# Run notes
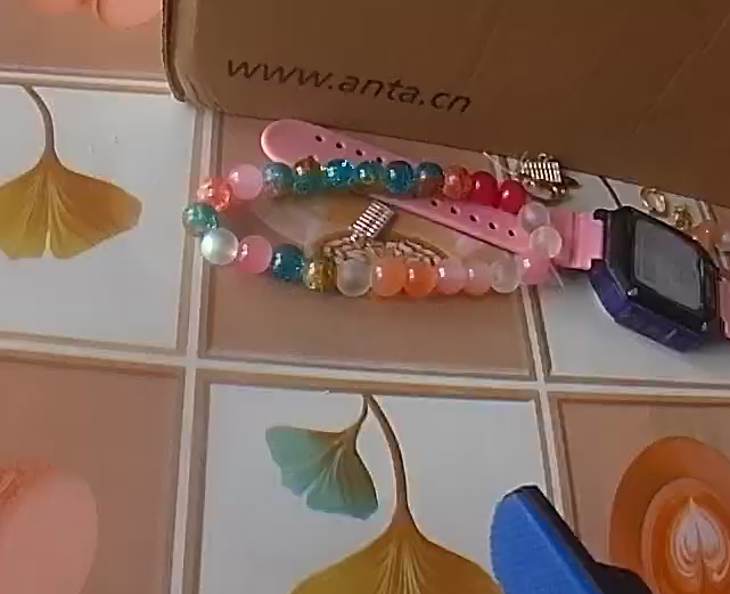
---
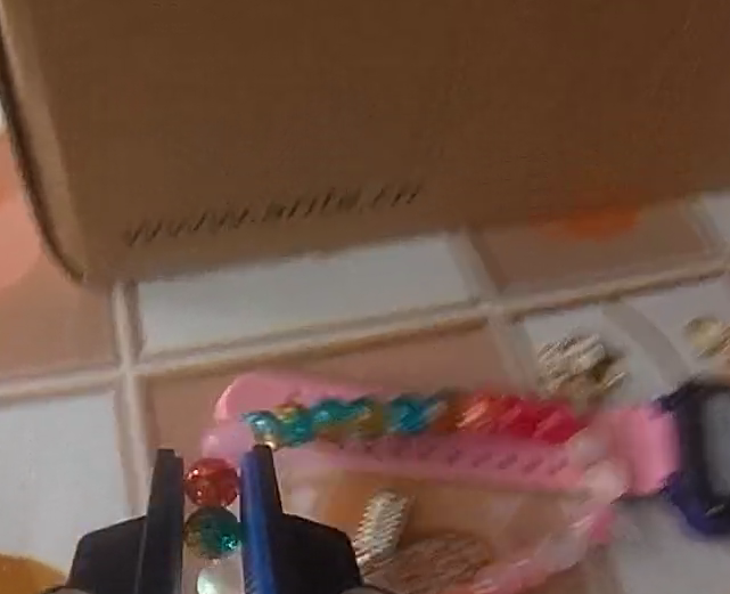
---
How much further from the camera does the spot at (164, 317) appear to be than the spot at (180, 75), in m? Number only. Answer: 0.046
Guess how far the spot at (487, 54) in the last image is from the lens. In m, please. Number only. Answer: 0.151
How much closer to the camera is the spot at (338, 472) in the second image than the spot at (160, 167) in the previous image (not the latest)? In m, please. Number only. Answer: 0.042
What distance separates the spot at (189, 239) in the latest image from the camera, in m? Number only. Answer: 0.171
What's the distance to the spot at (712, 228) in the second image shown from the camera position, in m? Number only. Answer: 0.234
